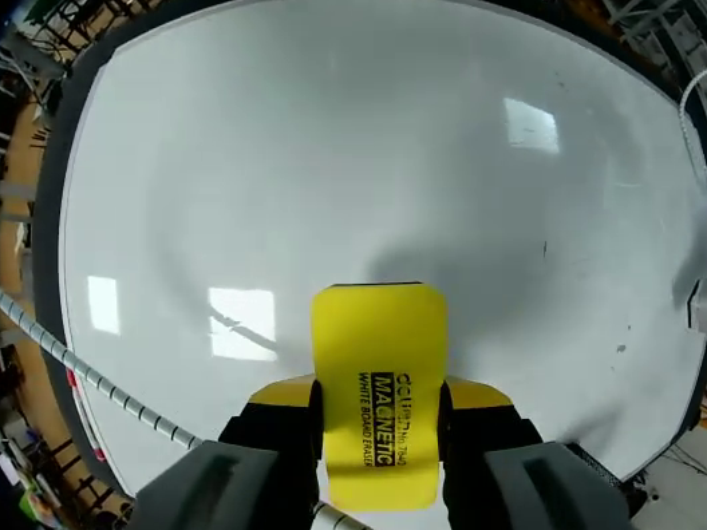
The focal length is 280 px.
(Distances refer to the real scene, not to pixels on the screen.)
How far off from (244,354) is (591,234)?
0.269 m

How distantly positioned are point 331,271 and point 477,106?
0.152 metres

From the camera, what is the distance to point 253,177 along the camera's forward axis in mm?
168

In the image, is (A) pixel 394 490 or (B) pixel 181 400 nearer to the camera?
(A) pixel 394 490

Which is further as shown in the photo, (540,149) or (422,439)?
(540,149)

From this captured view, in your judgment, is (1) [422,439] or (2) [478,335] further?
(2) [478,335]

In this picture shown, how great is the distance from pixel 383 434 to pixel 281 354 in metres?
0.101

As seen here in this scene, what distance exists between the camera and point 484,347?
6.56 inches

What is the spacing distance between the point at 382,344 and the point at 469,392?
0.111 feet

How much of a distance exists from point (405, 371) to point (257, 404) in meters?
0.049

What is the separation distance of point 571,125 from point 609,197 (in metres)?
0.070

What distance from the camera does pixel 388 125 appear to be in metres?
0.165

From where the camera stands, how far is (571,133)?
159 mm

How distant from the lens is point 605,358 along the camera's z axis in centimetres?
16.3

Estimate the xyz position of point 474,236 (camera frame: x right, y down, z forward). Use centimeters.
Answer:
(7.6, -1.8, 16.5)

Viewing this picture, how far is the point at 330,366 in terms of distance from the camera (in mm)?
91

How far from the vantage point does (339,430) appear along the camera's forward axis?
0.089 metres

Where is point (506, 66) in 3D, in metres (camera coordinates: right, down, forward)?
(0.118, -0.160, 0.159)

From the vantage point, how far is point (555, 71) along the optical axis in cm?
15.6

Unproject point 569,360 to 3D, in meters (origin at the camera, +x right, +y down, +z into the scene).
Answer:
(0.168, 0.078, 0.165)

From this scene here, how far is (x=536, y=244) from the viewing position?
0.536 feet
